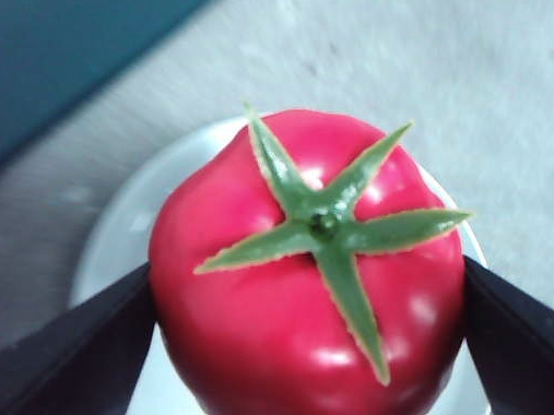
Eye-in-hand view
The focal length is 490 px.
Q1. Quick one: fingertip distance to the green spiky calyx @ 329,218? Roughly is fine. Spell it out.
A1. two centimetres

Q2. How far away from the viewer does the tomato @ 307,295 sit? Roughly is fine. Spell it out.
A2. eleven centimetres

